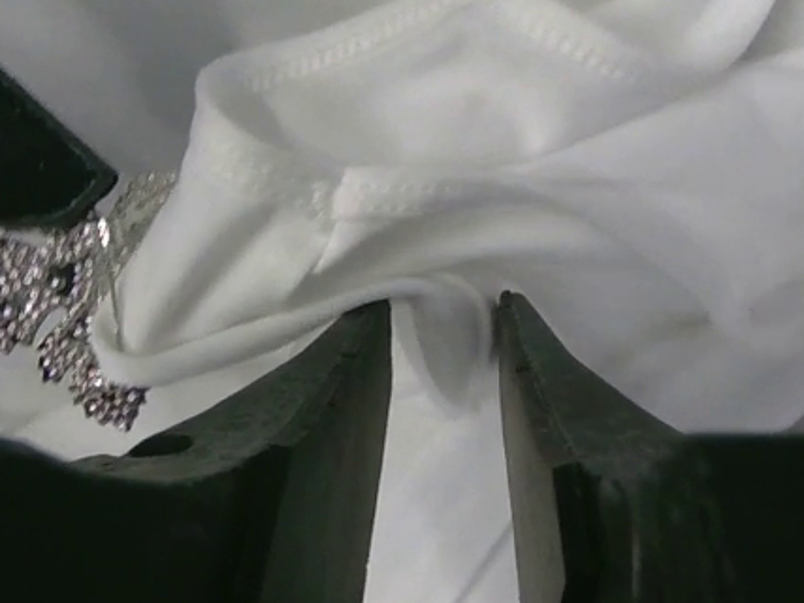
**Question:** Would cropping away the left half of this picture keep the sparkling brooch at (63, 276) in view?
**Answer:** no

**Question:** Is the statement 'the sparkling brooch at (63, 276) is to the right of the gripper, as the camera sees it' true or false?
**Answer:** false

